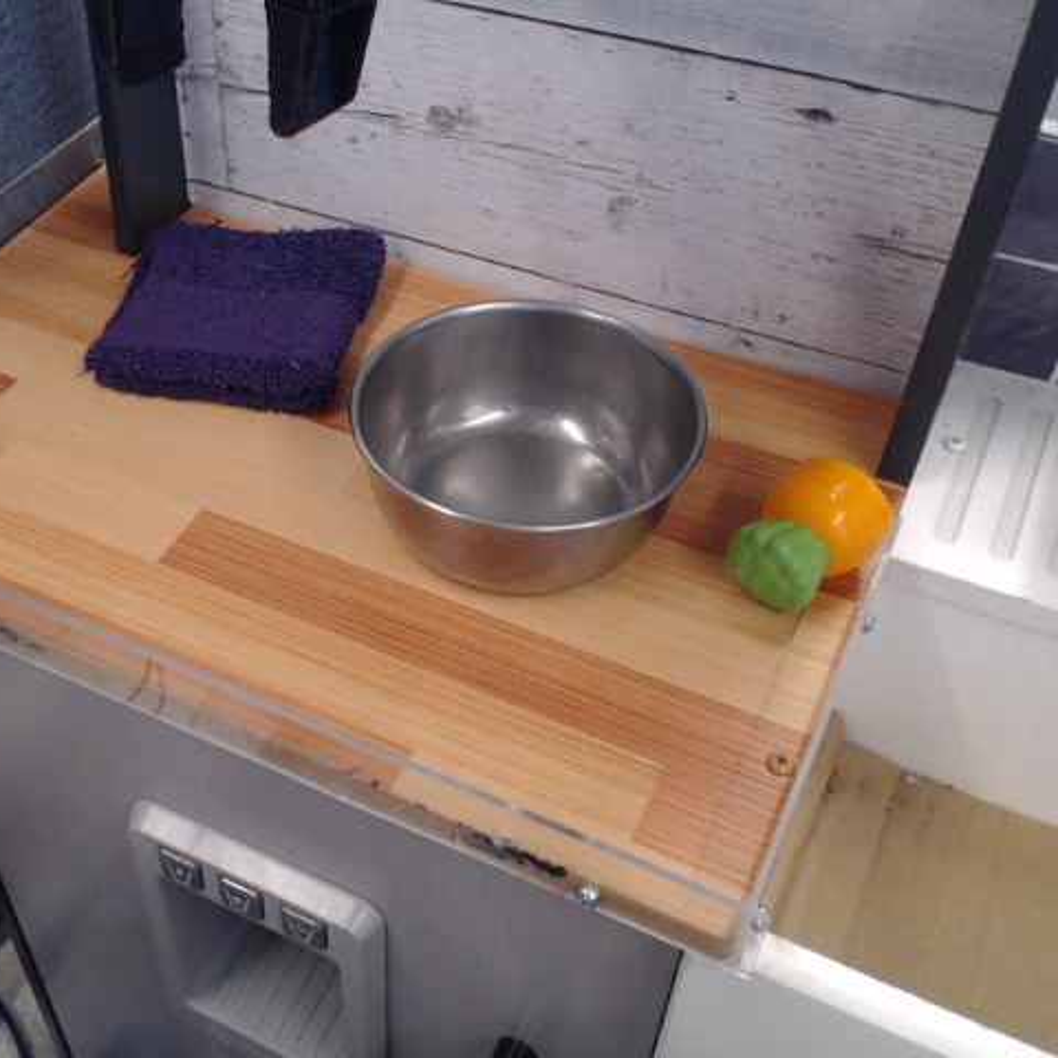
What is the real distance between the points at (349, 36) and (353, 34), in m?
0.002
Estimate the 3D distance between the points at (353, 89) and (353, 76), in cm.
0.3
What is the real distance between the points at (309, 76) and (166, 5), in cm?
6.6
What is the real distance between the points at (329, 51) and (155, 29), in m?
0.057
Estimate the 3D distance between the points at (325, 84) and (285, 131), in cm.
1.6
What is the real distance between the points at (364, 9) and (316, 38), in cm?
2.2
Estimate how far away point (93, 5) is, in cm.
34.7
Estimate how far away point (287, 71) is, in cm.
32.1
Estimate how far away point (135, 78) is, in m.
0.362
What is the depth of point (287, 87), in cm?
32.4
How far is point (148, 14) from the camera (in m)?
0.357
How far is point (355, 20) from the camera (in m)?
0.330
